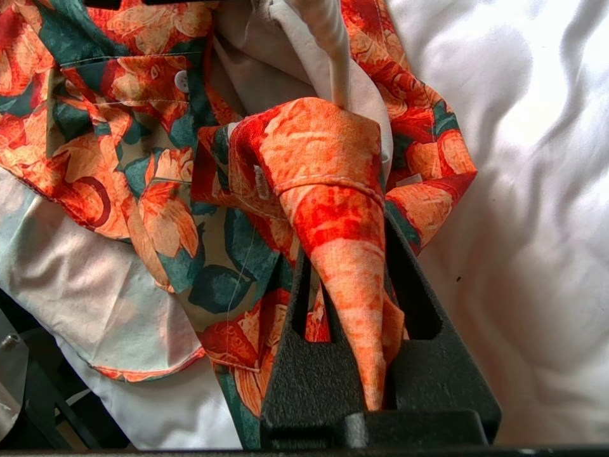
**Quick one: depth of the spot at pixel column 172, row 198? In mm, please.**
About 238 mm

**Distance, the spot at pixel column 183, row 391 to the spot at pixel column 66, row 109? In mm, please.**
About 236 mm

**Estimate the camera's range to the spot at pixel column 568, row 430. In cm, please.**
About 22.5 cm

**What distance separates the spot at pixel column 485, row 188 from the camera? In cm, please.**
About 24.4 cm

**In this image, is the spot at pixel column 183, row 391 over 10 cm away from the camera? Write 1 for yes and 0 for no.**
1

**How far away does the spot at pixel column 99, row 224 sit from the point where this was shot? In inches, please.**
About 12.6 in

